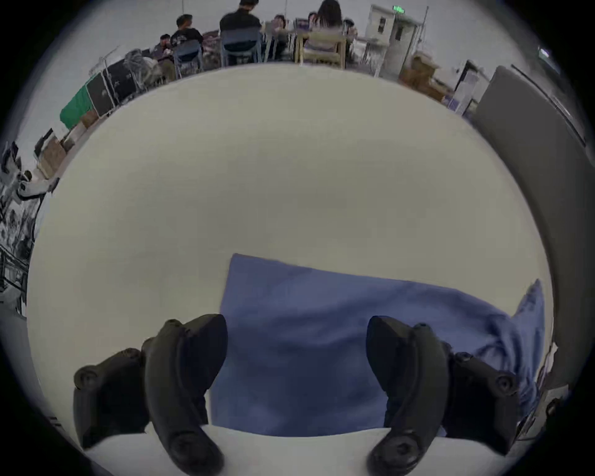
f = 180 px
Which one is closer to the lens, pixel <181, 141> or pixel <452, 240>, in this image?
Answer: Pixel <452, 240>
I'm trying to tell which is farther from the camera, pixel <252, 105> or pixel <272, 134>.
Answer: Pixel <252, 105>
Is pixel <199, 134> or is pixel <417, 202> the farther one from the camera?
Answer: Pixel <199, 134>
i need the depth for pixel <169, 144>
(in cm)
Answer: 21.6 centimetres
